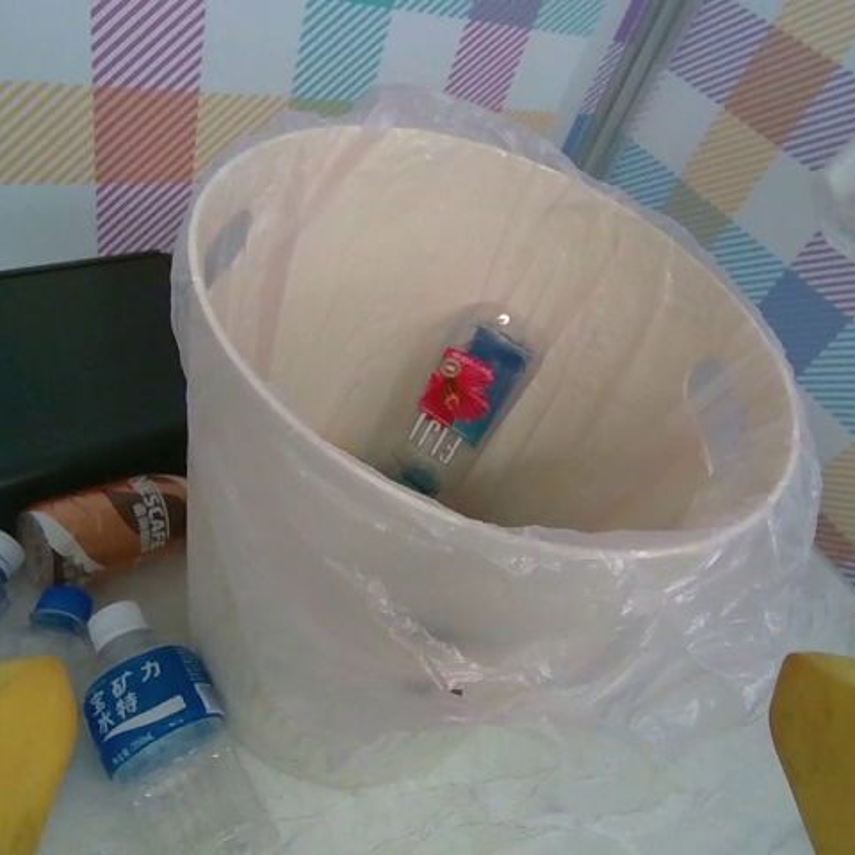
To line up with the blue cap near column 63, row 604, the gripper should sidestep left.
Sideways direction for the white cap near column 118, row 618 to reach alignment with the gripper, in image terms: right.
